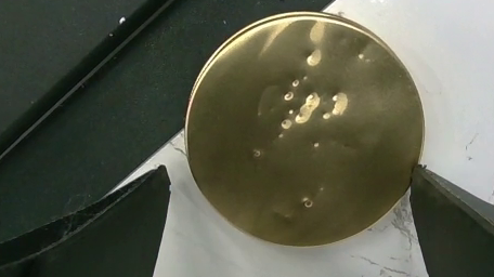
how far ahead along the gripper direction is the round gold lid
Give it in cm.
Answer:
1.4 cm
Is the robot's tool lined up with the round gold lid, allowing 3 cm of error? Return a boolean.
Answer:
true
